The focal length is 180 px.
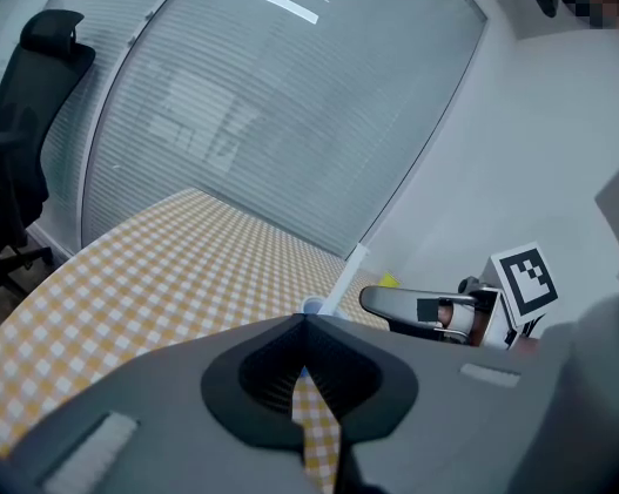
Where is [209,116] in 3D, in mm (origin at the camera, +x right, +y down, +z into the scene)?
(-292, -379, 395)

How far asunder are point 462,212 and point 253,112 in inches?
30.99

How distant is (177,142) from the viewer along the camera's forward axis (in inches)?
15.95

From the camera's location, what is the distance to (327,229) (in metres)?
0.640

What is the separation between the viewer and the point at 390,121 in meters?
0.500

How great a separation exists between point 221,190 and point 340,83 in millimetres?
509

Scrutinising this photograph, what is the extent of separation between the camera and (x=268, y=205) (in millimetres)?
559

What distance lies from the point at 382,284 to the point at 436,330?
478 millimetres

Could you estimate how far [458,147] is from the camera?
493 millimetres

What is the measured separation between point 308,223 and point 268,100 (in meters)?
0.417

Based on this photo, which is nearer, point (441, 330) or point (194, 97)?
point (441, 330)

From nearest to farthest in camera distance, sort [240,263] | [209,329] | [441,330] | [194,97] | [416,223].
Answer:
[441,330] < [209,329] < [240,263] < [194,97] < [416,223]

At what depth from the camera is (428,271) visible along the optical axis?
65.6 centimetres

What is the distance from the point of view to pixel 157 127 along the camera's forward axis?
365mm

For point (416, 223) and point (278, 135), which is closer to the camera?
point (278, 135)

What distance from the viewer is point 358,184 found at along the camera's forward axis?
0.586 m

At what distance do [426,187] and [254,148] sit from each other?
63.2 centimetres

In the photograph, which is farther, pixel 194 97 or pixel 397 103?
pixel 397 103

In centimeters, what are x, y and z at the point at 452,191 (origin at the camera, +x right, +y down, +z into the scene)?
(54.8, -20.0, 55.3)

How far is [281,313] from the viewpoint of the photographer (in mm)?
254

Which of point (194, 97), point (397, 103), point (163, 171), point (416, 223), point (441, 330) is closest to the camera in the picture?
point (441, 330)

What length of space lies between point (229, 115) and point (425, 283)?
0.920m

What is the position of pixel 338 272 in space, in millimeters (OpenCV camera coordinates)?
(90, 79, 537)
